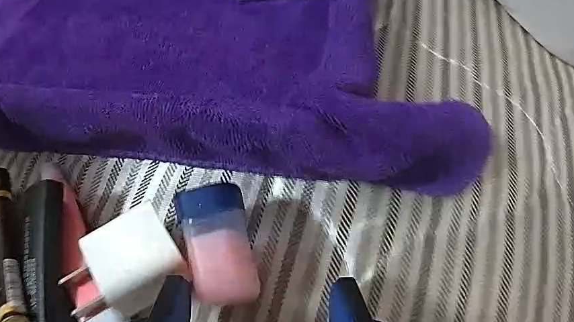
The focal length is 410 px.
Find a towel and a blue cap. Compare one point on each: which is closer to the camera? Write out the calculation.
Towel: at (124, 48), depth ≈ 19.3 cm
Blue cap: at (210, 200), depth ≈ 12.1 cm
Compare the depths: 12.1 < 19.3
Closer: blue cap
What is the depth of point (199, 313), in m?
0.135
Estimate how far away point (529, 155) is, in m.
0.146
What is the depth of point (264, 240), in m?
0.144
